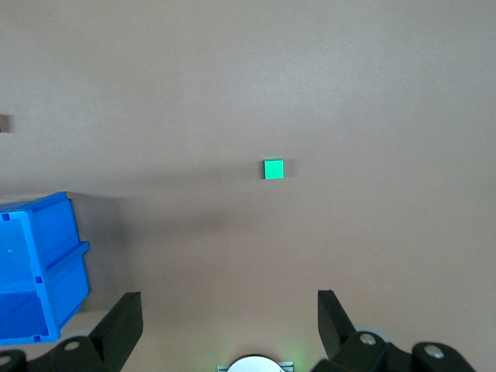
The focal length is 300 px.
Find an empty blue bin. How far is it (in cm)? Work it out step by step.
Position in the image: (62, 247)
Edges: (44, 197), (44, 342)
Apparent span = 342 − 197 = 145 px
Physical span ≈ 26.7 cm
Depth = focal length × physical span ÷ apparent span = 300 × 26.7 ÷ 145 = 55.2 cm
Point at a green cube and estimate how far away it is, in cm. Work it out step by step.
Position in the image: (273, 168)
Edges: (263, 169), (284, 169)
Apparent span = 284 − 263 = 21 px
Physical span ≈ 3.9 cm
Depth = focal length × physical span ÷ apparent span = 300 × 3.9 ÷ 21 = 55.7 cm
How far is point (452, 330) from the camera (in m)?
0.682
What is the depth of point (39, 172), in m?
0.625
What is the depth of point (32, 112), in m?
0.598
